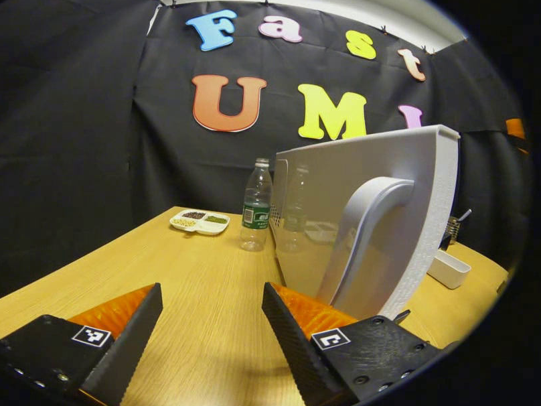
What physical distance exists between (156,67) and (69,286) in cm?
91.6

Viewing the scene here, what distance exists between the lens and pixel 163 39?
597 mm

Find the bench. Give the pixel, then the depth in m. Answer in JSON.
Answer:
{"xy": [169, 271], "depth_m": 0.302}

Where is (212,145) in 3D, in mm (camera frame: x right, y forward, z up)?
(-210, 750, 244)

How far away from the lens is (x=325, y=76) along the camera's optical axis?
789 mm

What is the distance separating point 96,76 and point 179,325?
0.824 meters

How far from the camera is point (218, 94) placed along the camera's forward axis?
0.726 m

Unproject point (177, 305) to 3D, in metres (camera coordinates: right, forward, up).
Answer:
(-0.110, 0.225, -0.152)

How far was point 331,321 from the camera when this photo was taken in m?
0.094

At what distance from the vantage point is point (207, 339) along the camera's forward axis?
180 mm

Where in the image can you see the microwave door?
(330, 218)

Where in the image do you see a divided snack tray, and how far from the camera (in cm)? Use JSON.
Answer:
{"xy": [199, 221], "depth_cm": 54.2}

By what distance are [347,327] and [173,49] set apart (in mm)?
1073

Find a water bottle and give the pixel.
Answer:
(256, 204)

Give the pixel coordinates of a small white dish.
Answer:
(449, 268)

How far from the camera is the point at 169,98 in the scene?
0.668 m

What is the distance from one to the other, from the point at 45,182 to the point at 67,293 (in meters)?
0.466

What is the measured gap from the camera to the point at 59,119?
1.125 feet

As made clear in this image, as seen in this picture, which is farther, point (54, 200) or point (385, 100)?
point (385, 100)

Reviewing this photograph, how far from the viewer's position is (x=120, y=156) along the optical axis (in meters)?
0.612

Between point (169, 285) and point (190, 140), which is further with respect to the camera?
point (190, 140)

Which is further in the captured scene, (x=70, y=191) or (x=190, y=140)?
(x=190, y=140)
